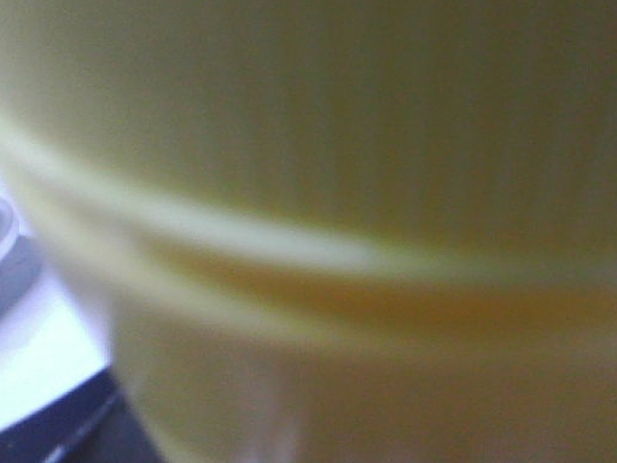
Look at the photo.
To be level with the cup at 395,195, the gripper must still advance 0.074 m.
